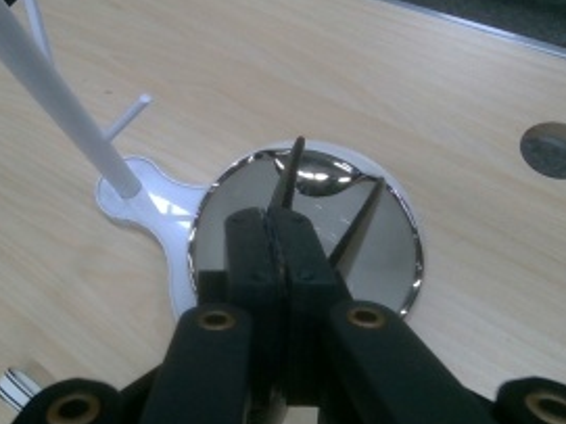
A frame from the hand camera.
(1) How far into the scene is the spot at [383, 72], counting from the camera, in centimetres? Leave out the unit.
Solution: 40.0
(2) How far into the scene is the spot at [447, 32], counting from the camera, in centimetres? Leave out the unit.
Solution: 41.2
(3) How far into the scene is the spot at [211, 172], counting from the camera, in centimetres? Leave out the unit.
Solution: 37.2
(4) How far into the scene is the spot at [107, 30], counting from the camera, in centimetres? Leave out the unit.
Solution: 44.5
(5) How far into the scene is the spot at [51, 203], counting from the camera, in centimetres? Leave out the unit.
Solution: 37.0
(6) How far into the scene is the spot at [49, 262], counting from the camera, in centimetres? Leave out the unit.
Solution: 34.9
